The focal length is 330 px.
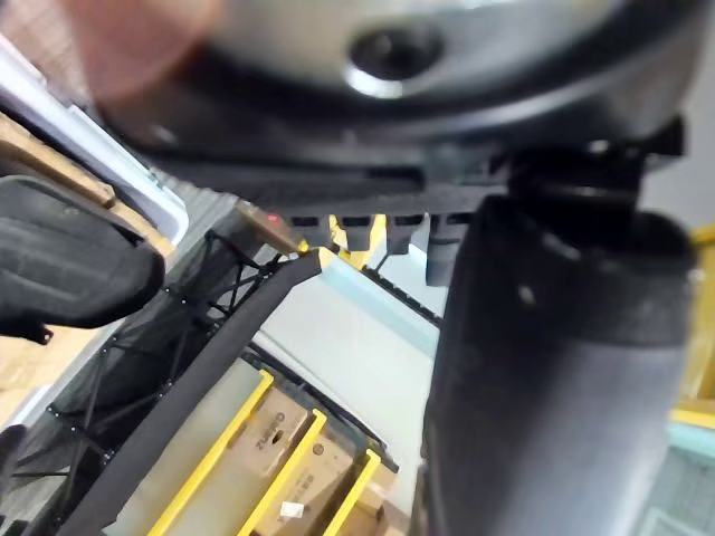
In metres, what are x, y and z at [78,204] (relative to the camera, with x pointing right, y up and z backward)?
(-0.297, 0.088, -0.334)

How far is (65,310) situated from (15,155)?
0.622 ft

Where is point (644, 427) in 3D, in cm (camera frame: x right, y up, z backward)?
(3.5, -1.8, -4.4)

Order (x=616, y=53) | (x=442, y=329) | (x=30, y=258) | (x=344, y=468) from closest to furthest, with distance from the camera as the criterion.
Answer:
(x=616, y=53) < (x=442, y=329) < (x=30, y=258) < (x=344, y=468)

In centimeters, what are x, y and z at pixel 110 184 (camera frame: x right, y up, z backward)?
(-32.0, 13.1, -40.3)

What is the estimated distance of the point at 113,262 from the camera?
407mm

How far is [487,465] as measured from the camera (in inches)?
2.10

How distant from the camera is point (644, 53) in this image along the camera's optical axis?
39mm

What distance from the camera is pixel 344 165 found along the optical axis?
0.052 metres

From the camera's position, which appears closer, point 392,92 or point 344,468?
point 392,92

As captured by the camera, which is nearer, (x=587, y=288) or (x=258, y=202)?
(x=587, y=288)

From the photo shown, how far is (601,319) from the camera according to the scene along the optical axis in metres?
0.041

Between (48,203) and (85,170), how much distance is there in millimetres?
64

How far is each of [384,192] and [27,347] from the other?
1.840ft

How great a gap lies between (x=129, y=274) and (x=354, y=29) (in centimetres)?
49.9

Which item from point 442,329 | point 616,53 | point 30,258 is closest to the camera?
point 616,53

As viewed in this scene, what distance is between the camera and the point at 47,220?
0.324 meters

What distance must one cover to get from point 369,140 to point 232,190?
29 mm

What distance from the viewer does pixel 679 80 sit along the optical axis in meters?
0.042

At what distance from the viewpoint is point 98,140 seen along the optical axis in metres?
0.359

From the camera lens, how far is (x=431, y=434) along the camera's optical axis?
0.210ft

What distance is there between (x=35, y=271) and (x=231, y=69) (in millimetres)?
448

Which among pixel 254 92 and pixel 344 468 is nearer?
pixel 254 92
